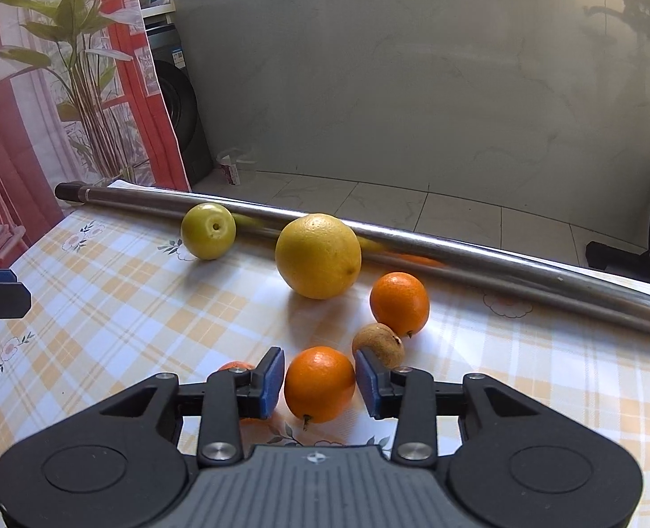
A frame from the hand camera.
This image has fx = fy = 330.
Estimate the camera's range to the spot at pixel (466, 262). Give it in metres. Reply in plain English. In camera coordinates, the spot at pixel (466, 262) has a depth of 0.215 metres.
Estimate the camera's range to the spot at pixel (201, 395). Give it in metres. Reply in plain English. In camera coordinates, the spot at pixel (201, 395) has a depth of 0.087 metres.
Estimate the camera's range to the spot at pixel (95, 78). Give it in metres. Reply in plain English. In camera coordinates, the spot at pixel (95, 78) has a depth of 0.578 metres.
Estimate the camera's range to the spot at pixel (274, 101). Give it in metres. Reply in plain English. In camera coordinates, the spot at pixel (274, 101) has a depth of 1.272 metres.
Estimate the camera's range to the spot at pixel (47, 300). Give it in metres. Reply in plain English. In camera coordinates, the spot at pixel (47, 300) has a depth of 0.258 metres.
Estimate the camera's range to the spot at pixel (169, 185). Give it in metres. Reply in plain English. In camera coordinates, the spot at pixel (169, 185) has a depth of 0.878 metres.
